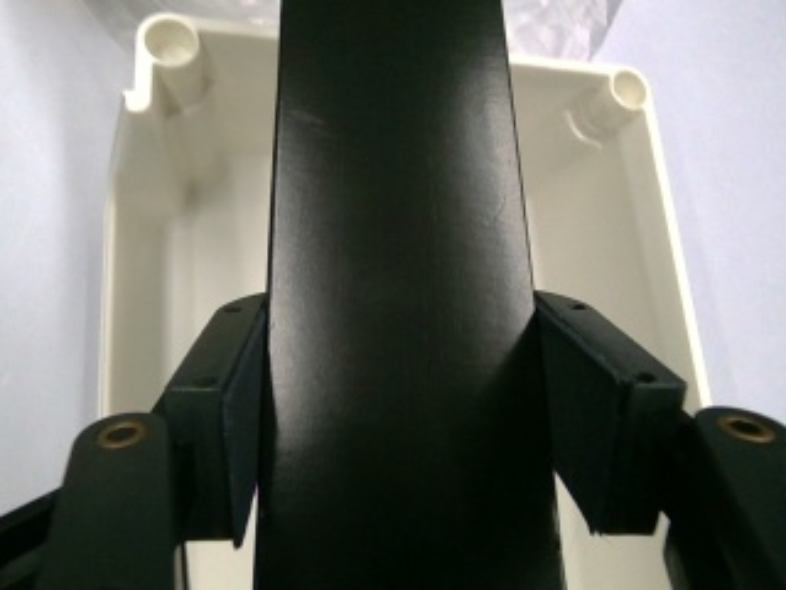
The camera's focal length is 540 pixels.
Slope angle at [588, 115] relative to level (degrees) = 82
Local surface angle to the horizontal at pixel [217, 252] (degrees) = 0
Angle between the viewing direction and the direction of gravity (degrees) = 21
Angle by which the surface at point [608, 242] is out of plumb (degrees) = 4
